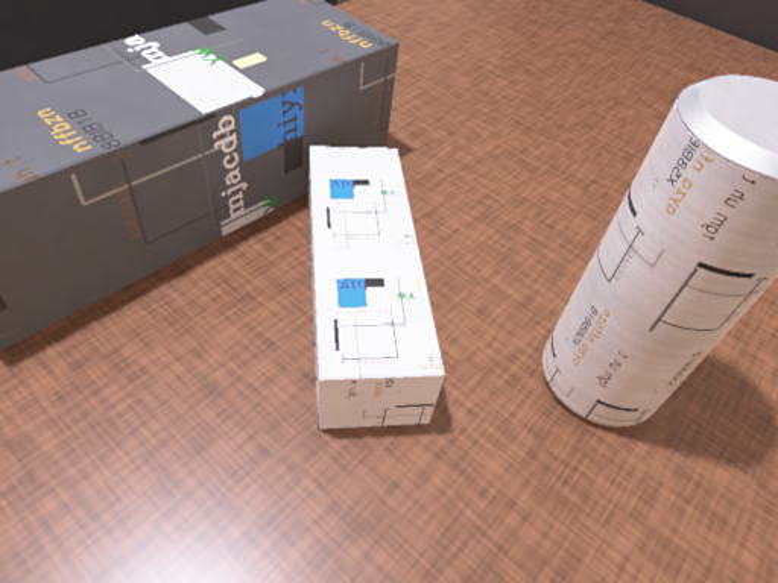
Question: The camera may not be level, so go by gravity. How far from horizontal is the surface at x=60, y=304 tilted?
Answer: About 90°.

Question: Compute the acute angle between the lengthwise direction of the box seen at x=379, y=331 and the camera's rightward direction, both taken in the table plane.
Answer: About 83°.

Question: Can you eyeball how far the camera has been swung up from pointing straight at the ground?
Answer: About 42°.

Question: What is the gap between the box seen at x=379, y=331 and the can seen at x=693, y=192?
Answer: About 5.5 centimetres.

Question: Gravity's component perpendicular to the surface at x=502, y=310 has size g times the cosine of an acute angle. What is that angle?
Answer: About 0°.

